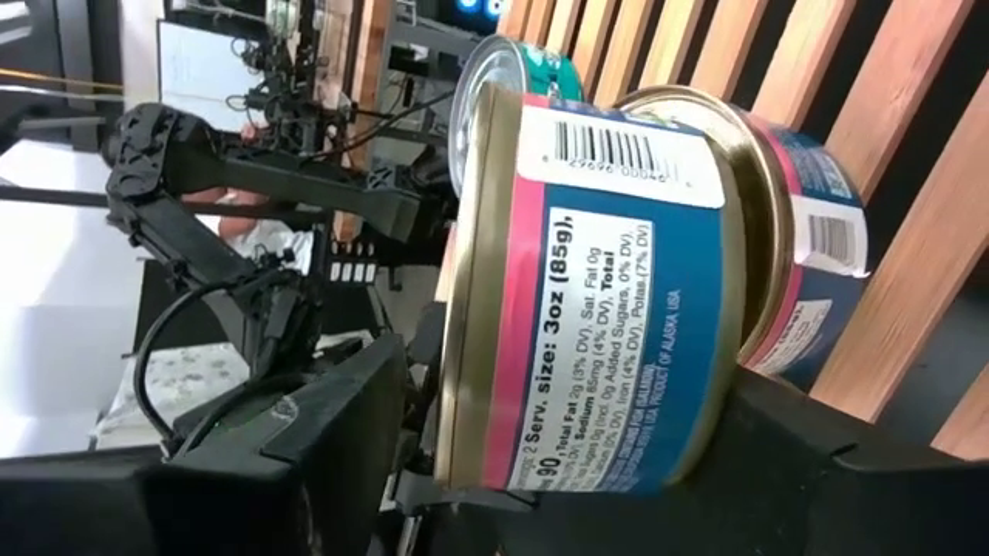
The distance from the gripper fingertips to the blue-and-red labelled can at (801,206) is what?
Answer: 68 mm.
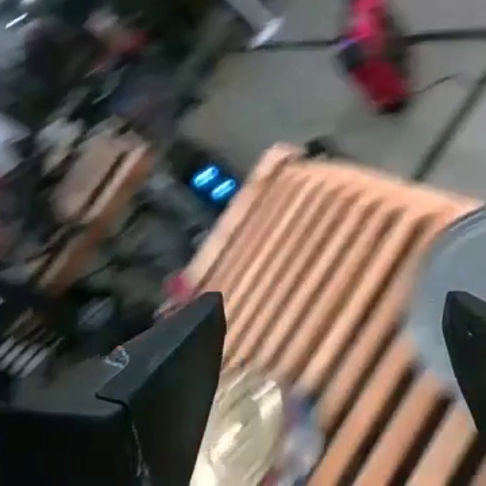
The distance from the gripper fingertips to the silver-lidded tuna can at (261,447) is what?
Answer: 181 mm.
